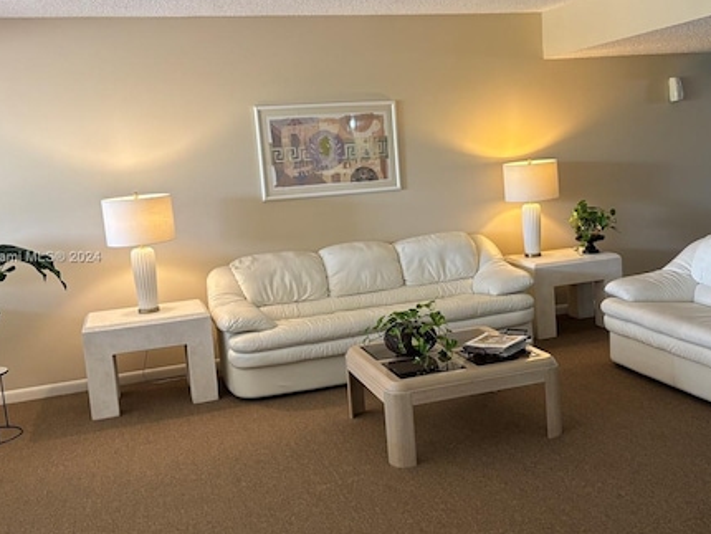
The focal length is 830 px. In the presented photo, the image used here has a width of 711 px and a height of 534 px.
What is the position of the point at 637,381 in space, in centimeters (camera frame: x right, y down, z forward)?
(165, 67, 476)

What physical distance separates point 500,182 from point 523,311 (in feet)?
4.32

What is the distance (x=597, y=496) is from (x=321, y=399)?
2.01 m

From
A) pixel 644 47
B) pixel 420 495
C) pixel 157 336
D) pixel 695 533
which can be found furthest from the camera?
pixel 644 47

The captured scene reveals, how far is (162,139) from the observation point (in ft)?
18.4

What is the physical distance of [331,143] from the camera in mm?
5954

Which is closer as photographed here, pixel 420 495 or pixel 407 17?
pixel 420 495

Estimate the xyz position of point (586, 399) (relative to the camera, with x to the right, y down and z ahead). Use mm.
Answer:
(1277, 733, 4526)

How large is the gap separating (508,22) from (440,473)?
388 cm

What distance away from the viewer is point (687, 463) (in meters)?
3.55

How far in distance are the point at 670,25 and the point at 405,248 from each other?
2287mm

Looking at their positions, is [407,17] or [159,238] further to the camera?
[407,17]

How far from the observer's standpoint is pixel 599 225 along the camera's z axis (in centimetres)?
618

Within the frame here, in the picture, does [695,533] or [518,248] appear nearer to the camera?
[695,533]

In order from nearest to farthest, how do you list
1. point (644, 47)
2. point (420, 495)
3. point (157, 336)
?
point (420, 495)
point (157, 336)
point (644, 47)

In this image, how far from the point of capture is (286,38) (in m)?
5.80

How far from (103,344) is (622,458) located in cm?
294

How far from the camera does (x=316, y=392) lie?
509 cm

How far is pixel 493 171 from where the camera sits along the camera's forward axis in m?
6.39

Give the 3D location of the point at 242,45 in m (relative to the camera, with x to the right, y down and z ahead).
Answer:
(-0.76, -1.51, 5.70)

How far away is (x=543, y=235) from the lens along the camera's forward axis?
6559 millimetres

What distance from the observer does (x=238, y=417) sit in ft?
15.7

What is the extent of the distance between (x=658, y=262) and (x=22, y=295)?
492 centimetres
